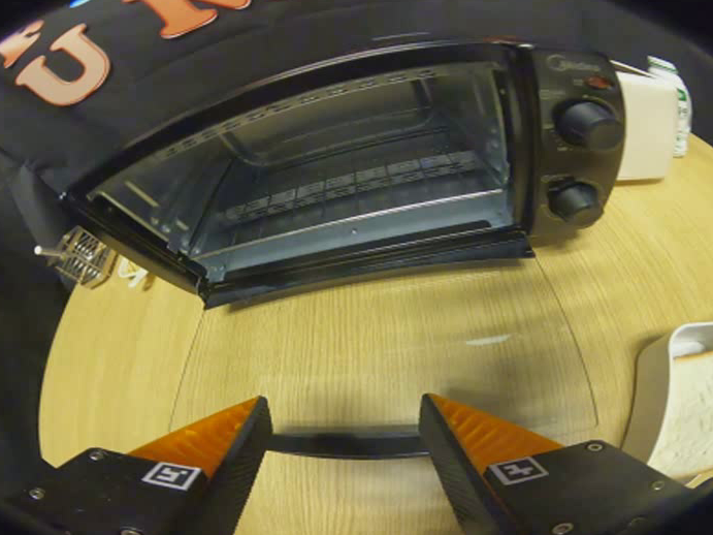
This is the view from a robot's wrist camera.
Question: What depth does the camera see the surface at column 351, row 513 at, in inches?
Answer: approx. 6.7in

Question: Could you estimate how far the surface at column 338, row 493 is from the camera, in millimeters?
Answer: approx. 184mm

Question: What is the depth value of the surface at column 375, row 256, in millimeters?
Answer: approx. 276mm

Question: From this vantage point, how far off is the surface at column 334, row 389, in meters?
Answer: approx. 0.237m

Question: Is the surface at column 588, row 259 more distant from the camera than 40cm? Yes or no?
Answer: no

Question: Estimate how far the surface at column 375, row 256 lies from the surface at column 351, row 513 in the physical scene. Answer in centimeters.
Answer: approx. 22.7cm

